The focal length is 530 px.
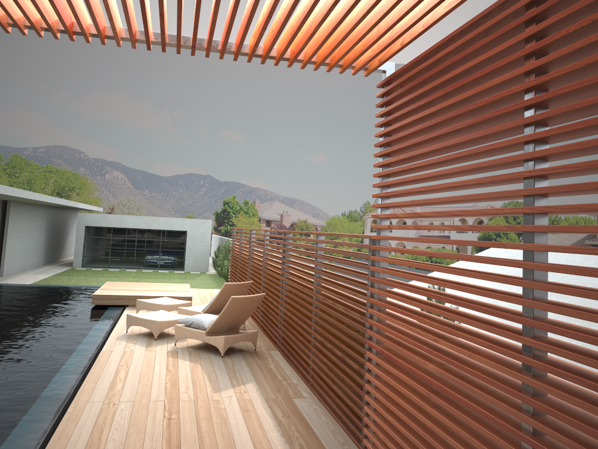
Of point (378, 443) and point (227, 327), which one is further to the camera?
point (227, 327)

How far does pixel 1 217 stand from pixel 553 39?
2273 centimetres

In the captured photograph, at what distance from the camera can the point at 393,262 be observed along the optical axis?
396 cm

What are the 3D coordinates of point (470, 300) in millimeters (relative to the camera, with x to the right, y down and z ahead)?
(983, 432, 3086)

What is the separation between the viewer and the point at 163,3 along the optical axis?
316 centimetres

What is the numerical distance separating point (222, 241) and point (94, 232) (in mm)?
8310

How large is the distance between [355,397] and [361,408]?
0.33 ft

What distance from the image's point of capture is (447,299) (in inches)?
125

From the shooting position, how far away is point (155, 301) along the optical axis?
33.6 feet

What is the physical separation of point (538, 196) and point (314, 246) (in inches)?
154

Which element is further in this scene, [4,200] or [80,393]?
[4,200]

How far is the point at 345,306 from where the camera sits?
5.10 metres

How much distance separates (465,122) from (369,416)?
2.57 m

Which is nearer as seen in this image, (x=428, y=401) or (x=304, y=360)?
(x=428, y=401)

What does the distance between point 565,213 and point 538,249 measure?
19 cm

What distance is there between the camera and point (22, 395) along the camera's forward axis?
5.34 metres

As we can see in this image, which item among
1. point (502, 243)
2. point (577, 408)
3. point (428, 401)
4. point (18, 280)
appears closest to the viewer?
point (577, 408)

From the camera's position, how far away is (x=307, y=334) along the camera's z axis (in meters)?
6.37

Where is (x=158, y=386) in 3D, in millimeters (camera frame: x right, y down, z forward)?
(-1509, 1734, 5850)

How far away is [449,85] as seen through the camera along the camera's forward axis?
11.1ft

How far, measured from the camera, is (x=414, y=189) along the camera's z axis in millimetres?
3649

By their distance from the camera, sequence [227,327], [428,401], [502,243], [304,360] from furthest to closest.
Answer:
[227,327]
[304,360]
[428,401]
[502,243]

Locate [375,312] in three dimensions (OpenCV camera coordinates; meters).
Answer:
(0.60, 0.69, 4.27)
